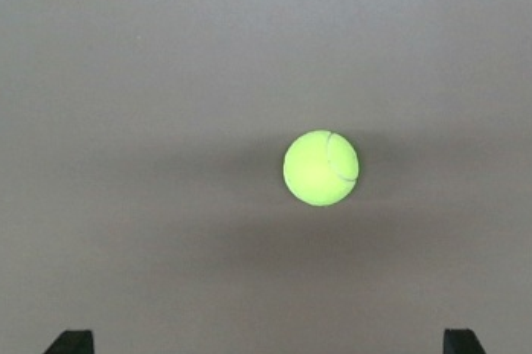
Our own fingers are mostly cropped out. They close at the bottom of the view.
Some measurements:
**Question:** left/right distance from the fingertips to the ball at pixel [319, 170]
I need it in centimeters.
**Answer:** 1.9 centimeters right.

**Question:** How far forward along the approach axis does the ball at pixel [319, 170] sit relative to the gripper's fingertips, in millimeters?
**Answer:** 322 millimeters.

